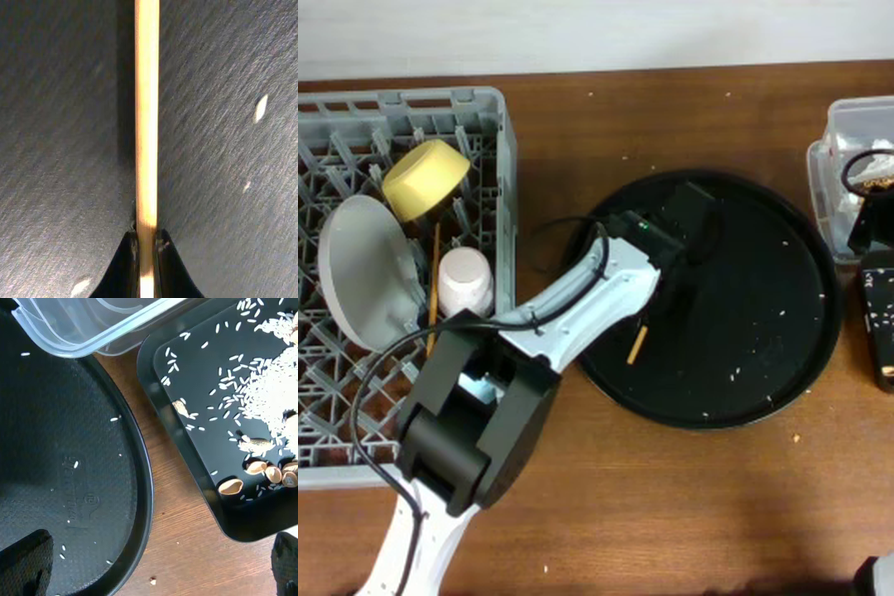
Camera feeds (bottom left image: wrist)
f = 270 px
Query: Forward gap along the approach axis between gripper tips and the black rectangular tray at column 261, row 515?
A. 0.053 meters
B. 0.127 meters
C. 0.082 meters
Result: B. 0.127 meters
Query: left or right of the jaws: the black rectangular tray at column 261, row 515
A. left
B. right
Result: B. right
